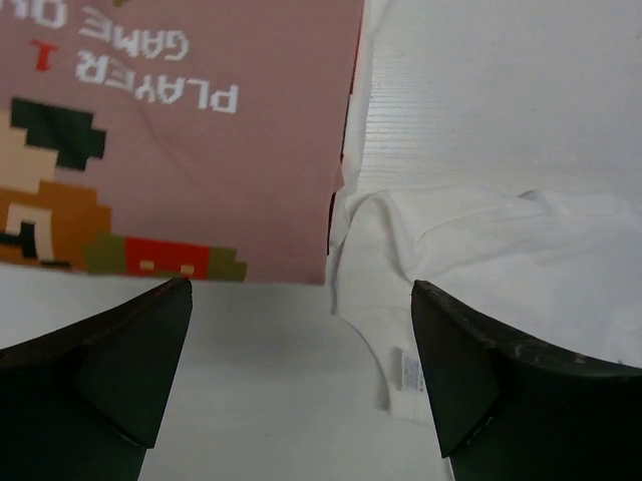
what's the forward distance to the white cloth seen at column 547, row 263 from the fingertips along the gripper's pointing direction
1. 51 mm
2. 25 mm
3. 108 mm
3
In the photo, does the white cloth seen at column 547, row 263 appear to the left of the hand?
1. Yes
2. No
2
